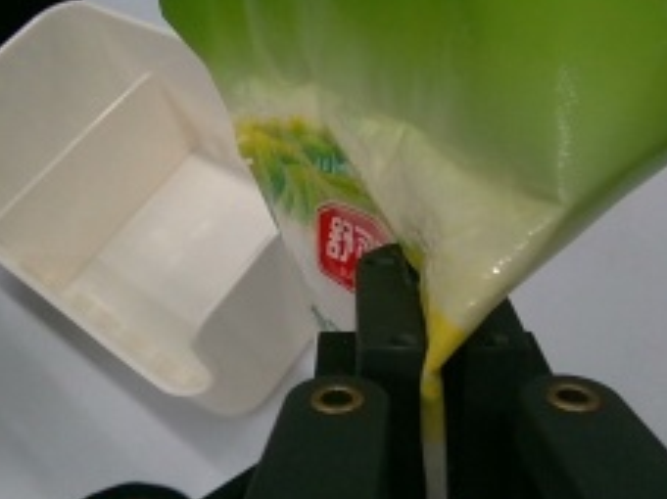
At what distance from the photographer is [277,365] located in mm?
294

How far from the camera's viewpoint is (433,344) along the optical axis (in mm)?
81

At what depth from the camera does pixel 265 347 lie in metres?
0.28

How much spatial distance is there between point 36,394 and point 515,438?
342 millimetres

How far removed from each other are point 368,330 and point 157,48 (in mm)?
317

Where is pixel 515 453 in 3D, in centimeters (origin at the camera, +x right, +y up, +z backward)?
(2.2, -2.4, -7.4)

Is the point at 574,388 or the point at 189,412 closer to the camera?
the point at 574,388

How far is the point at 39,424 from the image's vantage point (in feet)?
1.13

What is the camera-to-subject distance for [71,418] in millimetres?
339

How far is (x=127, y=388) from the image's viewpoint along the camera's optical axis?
33.9 centimetres

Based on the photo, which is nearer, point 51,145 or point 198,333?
point 198,333

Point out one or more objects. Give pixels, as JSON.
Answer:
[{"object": "pouch", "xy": [465, 104]}]

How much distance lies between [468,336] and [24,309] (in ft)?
1.21

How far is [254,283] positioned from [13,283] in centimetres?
23.3

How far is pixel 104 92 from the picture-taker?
41.2 cm

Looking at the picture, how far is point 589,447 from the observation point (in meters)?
0.06

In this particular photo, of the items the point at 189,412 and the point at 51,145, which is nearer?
the point at 189,412

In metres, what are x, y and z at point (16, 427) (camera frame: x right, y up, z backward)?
(-0.168, -0.095, -0.348)
